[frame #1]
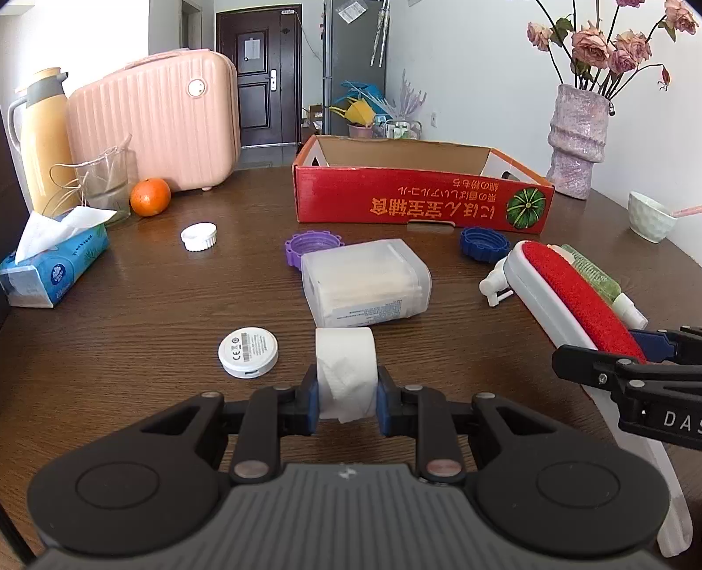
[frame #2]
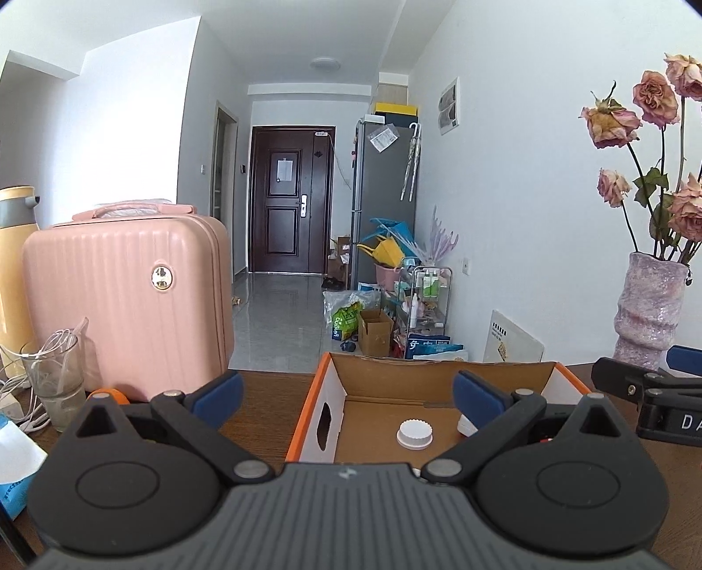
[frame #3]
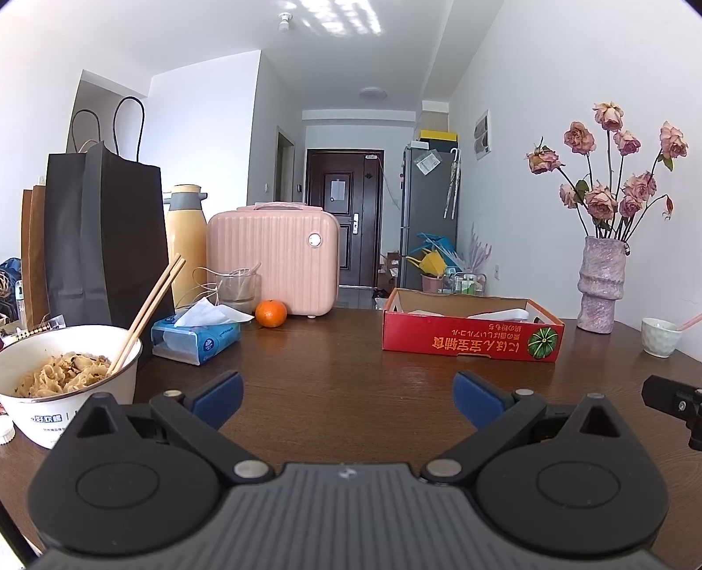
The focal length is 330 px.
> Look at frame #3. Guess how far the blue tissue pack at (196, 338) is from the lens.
438 millimeters
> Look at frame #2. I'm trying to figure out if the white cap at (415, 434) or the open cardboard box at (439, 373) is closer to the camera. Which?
the white cap
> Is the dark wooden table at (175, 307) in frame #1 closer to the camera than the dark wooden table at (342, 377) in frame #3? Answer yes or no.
yes
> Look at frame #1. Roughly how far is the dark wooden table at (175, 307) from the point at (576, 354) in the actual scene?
289 millimeters
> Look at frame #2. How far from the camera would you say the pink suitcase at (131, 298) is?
305 millimeters
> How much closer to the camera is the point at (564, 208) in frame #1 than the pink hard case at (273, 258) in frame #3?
191 millimeters
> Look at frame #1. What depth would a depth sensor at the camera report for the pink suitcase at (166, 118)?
397 millimeters
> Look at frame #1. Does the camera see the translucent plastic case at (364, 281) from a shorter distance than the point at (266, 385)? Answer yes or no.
no
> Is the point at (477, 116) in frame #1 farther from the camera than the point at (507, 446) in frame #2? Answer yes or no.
yes
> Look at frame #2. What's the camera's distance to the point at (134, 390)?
334 millimeters
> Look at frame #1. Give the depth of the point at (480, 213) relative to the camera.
375 millimeters
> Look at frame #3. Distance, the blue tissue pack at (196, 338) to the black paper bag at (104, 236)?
198 millimeters
